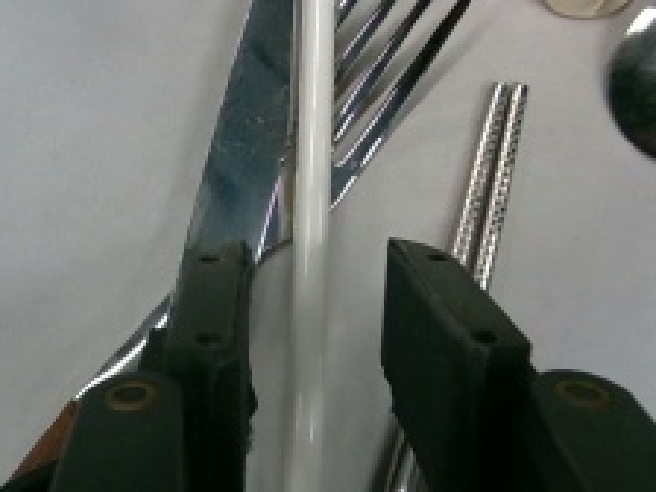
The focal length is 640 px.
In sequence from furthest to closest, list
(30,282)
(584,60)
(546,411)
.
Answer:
(584,60) → (30,282) → (546,411)

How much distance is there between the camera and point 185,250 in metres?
0.120

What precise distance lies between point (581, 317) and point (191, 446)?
0.094 metres

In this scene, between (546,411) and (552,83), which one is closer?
(546,411)

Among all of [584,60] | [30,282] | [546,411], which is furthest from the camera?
[584,60]

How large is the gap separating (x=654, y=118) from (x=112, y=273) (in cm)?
11.4

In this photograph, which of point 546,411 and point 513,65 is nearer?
point 546,411

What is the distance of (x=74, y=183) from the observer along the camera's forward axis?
0.120 m

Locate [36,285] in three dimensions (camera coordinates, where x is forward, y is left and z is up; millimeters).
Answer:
(118, 57, -8)

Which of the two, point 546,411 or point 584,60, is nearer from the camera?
point 546,411

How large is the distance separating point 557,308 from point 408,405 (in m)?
0.056

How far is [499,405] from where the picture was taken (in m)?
0.075

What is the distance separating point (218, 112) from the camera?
0.126m

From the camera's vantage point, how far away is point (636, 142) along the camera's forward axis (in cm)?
13.8

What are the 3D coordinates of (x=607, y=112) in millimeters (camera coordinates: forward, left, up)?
(139, -58, 28)

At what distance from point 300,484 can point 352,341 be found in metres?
0.029

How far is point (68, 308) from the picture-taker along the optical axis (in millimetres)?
119

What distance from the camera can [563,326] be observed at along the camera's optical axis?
13.5cm

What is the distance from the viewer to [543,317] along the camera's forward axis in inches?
5.27

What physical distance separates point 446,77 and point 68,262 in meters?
0.085

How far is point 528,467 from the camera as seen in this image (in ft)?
0.229

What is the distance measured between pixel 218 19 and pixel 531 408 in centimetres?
9.5

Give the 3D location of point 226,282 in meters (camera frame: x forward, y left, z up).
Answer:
(0.087, 0.014, -0.005)
